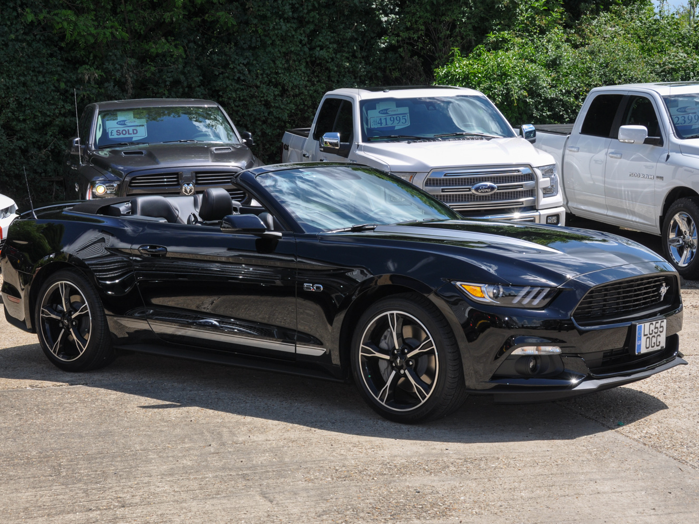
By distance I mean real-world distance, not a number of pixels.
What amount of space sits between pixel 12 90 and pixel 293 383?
518 inches

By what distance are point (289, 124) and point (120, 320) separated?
13.4m

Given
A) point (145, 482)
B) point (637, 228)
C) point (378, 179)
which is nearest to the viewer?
point (145, 482)

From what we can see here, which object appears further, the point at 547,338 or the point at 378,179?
the point at 378,179

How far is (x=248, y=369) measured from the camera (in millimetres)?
5774

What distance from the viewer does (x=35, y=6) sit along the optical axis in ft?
55.5

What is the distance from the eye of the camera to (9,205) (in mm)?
11313

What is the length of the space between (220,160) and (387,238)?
20.5 feet

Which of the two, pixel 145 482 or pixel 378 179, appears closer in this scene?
pixel 145 482

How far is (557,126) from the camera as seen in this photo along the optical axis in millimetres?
13423

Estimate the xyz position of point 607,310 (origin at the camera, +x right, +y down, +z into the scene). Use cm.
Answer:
(139, 26, 482)

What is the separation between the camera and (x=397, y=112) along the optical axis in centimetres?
1085

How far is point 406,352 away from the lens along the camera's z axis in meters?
4.90

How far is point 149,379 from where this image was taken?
6.30m

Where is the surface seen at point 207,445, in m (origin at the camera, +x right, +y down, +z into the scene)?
(-0.76, 0.98, 4.76)

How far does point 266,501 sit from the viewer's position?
3.97m

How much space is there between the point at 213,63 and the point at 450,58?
501 centimetres

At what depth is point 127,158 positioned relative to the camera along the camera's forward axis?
10837 millimetres

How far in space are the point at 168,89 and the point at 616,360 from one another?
1503 centimetres

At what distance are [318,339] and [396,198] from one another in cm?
142

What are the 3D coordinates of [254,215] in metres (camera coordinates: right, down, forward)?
(-0.59, -0.29, 5.58)

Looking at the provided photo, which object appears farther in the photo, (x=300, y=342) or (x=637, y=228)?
(x=637, y=228)

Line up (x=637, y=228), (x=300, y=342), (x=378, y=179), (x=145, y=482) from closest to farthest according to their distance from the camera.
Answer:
(x=145, y=482) < (x=300, y=342) < (x=378, y=179) < (x=637, y=228)
